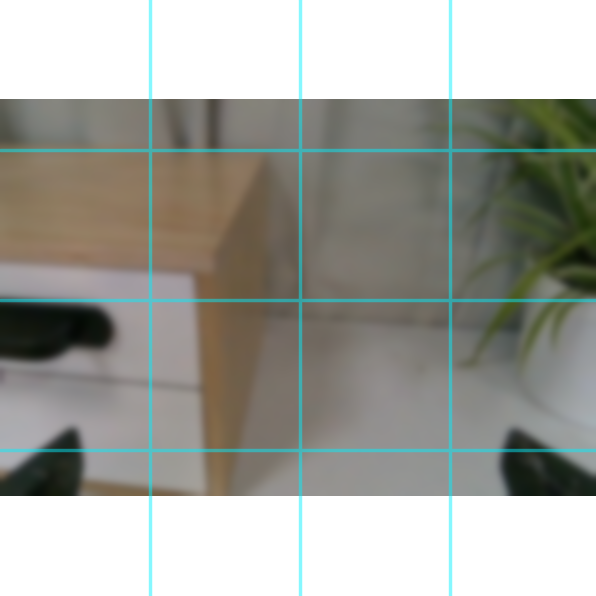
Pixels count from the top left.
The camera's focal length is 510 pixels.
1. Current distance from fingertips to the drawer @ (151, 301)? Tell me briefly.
Around 206 millimetres, I'd say.
